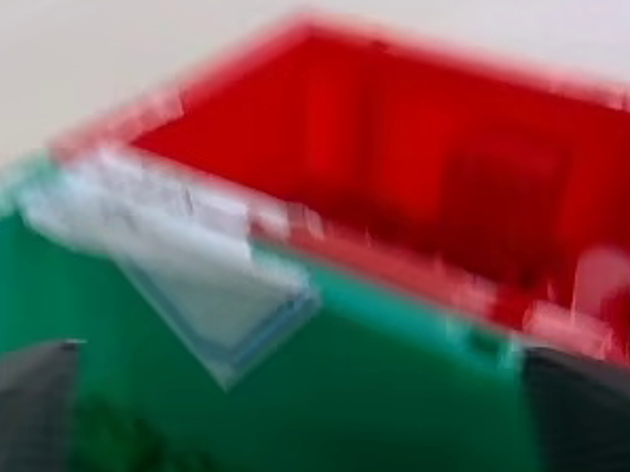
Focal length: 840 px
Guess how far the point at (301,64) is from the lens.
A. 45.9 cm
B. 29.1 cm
B
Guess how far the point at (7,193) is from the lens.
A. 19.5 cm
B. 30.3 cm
A
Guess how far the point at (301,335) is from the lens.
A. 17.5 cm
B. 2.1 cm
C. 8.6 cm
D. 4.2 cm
A
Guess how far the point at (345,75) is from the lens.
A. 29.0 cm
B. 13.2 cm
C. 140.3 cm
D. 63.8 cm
A
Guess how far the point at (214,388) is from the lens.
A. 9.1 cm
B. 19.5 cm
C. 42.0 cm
B
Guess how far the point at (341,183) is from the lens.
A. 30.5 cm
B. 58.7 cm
A
